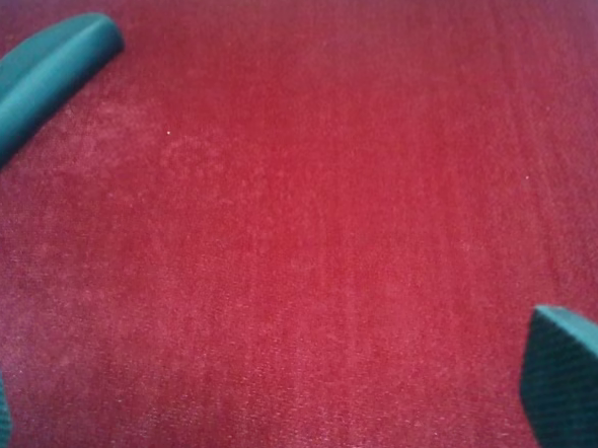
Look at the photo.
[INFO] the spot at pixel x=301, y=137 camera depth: 0.481 m
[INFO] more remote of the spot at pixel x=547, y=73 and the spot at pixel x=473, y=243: The spot at pixel x=547, y=73
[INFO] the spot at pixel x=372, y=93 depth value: 0.501 m
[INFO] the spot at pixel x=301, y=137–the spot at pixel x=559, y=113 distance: 0.198 m
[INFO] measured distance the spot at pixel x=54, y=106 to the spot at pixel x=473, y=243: 0.340 m
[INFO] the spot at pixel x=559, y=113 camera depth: 0.479 m
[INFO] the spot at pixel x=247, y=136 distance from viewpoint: 0.484 m
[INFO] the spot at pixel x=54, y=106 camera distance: 0.501 m
